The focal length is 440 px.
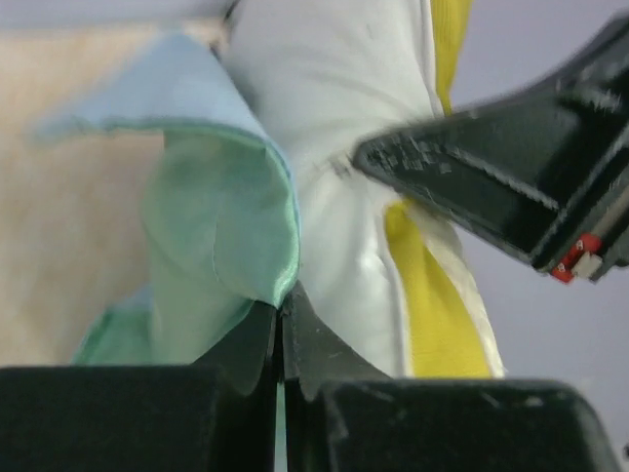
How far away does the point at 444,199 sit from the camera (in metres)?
0.185

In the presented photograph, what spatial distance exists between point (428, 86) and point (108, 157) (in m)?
0.468

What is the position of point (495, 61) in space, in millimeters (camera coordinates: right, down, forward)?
(247, -241, 624)

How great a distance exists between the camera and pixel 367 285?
0.523 feet

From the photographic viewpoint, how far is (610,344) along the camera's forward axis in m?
0.700

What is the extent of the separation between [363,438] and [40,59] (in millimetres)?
650

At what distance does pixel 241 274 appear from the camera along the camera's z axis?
13.4 centimetres

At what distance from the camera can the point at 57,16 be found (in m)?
0.557

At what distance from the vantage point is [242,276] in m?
0.134

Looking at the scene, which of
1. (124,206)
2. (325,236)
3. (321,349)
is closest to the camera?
(321,349)

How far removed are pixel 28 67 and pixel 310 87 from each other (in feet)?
1.626

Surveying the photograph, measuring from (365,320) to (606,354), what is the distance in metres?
0.718

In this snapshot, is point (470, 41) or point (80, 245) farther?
point (470, 41)

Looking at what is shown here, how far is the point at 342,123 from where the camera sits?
7.31 inches

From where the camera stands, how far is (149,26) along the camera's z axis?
2.172 ft

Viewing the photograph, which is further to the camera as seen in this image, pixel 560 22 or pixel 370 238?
pixel 560 22

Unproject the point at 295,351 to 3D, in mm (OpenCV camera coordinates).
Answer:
(-4, 23, 87)

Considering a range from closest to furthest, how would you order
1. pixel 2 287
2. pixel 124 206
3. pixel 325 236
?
pixel 325 236
pixel 2 287
pixel 124 206

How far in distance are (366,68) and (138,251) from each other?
422 mm

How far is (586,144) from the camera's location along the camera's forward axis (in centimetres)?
17.0

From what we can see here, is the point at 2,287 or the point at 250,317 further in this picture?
the point at 2,287

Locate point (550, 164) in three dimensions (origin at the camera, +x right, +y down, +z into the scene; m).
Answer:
(0.089, -0.027, 0.174)

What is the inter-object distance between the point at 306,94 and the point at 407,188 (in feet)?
0.192
